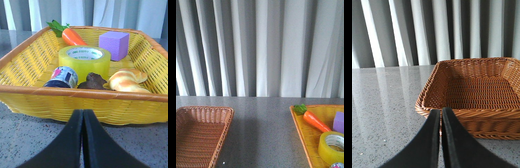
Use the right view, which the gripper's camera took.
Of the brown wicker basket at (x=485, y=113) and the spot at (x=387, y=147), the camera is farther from the spot at (x=387, y=147).
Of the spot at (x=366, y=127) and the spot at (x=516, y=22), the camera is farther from the spot at (x=516, y=22).
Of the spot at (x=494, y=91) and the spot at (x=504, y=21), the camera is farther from the spot at (x=504, y=21).
